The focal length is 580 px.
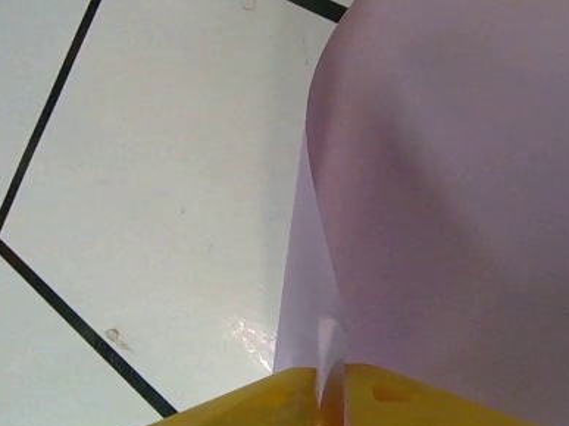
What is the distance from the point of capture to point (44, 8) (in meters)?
0.17

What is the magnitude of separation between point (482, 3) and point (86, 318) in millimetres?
123

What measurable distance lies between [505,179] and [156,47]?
0.303ft

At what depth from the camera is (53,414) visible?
16.2cm

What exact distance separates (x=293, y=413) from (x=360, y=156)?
6.1cm

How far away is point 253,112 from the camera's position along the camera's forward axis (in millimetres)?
133

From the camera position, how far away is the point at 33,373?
0.546 feet

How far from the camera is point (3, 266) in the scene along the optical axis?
0.572ft

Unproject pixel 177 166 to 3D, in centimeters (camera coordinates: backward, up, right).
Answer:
(-14.4, 1.1, -2.6)

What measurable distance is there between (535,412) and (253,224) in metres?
0.07

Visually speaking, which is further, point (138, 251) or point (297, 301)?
point (138, 251)

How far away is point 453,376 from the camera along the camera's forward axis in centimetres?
11.0

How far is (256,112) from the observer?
0.436ft

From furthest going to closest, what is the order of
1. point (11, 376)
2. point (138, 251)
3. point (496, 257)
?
1. point (11, 376)
2. point (138, 251)
3. point (496, 257)

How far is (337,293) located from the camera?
0.402 ft

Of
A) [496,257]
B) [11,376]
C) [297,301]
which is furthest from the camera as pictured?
[11,376]

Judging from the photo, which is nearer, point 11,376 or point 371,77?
point 371,77

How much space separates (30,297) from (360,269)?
0.10m

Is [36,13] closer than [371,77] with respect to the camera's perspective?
No

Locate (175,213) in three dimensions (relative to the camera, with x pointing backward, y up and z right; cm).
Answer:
(-14.3, 0.0, -2.6)

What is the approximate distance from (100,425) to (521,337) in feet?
0.35

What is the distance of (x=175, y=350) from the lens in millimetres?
142

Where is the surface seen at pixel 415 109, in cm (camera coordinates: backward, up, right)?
(-11.4, 2.1, 2.6)
